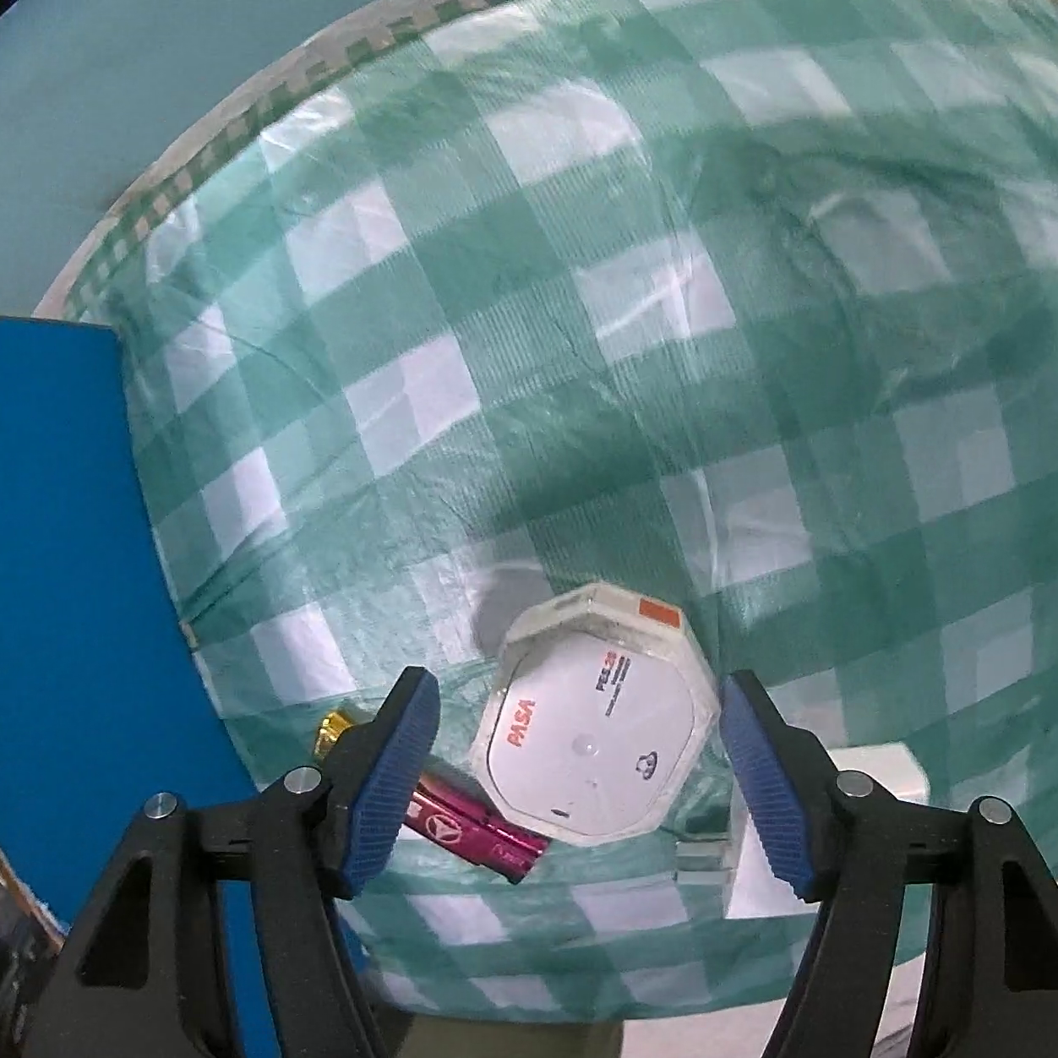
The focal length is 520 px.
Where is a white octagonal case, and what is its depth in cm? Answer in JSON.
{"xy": [599, 736], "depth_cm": 11.4}
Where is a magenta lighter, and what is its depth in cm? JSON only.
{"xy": [477, 833], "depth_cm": 13.9}
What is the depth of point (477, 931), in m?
0.16
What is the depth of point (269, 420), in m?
0.14
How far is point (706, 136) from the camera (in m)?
0.10
